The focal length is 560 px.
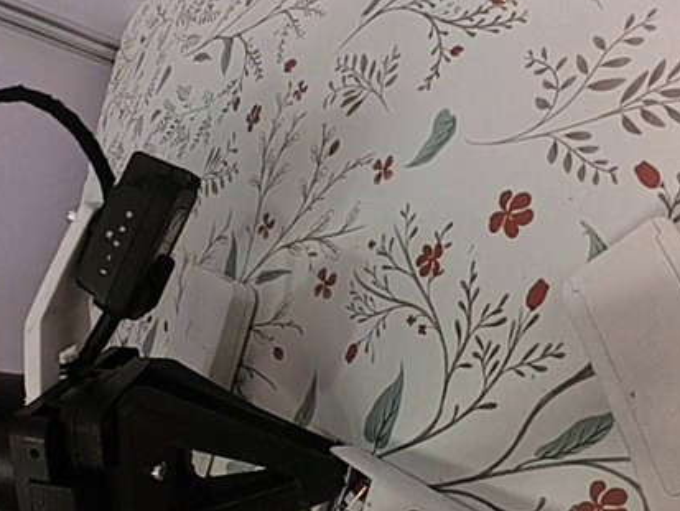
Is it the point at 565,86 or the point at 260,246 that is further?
the point at 260,246

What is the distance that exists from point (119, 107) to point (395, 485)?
552 mm

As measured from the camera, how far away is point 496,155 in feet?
0.613

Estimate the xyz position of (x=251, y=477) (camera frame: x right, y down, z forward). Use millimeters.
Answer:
(-34, 84, 201)

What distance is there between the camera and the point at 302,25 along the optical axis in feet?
1.025

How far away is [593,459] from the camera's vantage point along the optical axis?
0.137 metres

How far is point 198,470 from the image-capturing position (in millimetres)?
280

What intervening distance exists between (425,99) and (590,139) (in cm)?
7.9

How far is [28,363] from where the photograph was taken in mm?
164

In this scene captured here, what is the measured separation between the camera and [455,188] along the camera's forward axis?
0.651 feet

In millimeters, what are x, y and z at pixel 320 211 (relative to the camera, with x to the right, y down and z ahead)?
(-9, -20, 256)

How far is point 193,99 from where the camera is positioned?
41.2 centimetres

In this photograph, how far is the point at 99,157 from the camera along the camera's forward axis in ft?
0.686

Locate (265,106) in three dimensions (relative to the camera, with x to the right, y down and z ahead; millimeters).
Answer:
(-44, -87, 321)

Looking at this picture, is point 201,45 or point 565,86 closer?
point 565,86

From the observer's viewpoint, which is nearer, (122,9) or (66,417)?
(66,417)

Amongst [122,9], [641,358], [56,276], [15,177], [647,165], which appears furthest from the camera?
[122,9]

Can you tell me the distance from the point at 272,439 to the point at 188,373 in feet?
0.152

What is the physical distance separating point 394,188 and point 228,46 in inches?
9.21

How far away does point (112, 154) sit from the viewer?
55.9 cm

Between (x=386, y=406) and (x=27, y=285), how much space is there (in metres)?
0.572

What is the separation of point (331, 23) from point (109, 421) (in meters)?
0.229

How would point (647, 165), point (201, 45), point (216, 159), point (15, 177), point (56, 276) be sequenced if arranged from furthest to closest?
point (15, 177), point (201, 45), point (216, 159), point (56, 276), point (647, 165)
